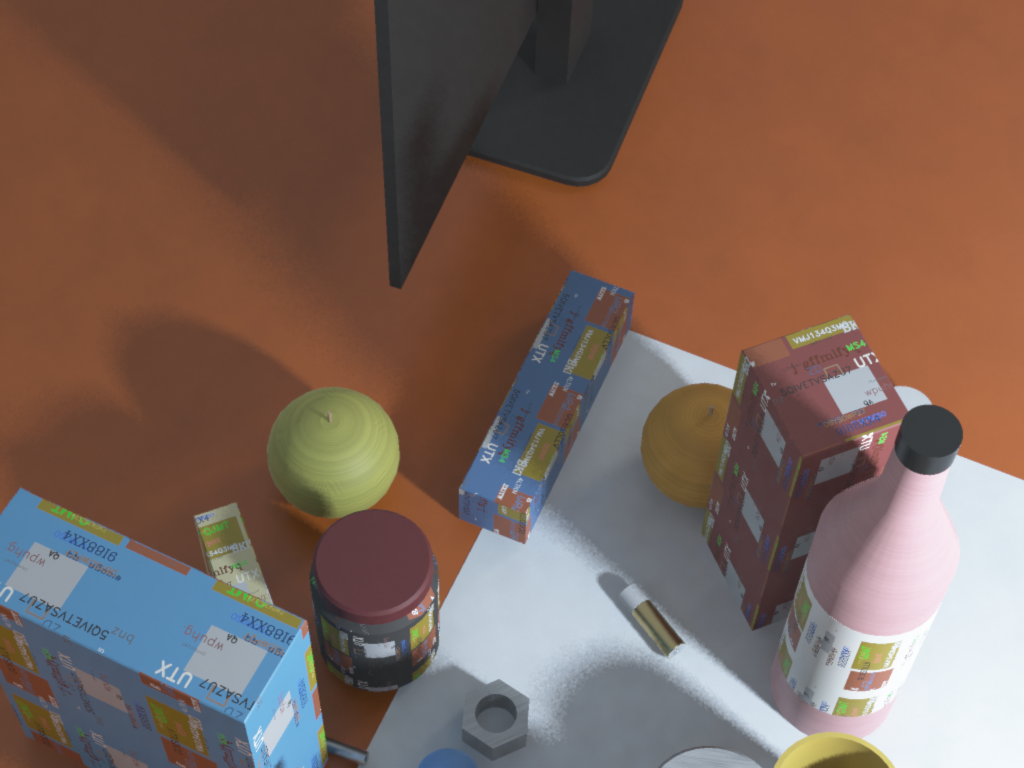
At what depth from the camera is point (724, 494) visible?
3.866 feet

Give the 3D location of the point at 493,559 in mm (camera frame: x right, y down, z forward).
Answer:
(-12, 111, 1236)

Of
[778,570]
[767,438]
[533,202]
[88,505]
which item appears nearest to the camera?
[767,438]

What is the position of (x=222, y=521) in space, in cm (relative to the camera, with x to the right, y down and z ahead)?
(-17.2, 8.2, 116.3)

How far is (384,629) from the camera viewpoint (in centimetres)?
111.2

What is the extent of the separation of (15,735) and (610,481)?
0.402 m

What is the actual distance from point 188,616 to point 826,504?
14.20 inches

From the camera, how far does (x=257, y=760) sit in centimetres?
100.4

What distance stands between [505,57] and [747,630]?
42.5 centimetres

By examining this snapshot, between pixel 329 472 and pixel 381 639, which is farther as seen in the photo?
pixel 329 472

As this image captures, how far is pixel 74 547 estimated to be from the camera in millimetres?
1006

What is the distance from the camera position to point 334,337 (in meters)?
1.325

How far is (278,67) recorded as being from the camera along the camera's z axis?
57.19 inches

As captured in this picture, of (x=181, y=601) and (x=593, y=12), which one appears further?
(x=593, y=12)

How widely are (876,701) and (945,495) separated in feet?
0.630

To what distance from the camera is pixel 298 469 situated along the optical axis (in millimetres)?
1196

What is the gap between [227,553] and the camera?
115.2cm

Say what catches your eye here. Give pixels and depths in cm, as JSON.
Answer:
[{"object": "box", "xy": [794, 456], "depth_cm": 104.3}]
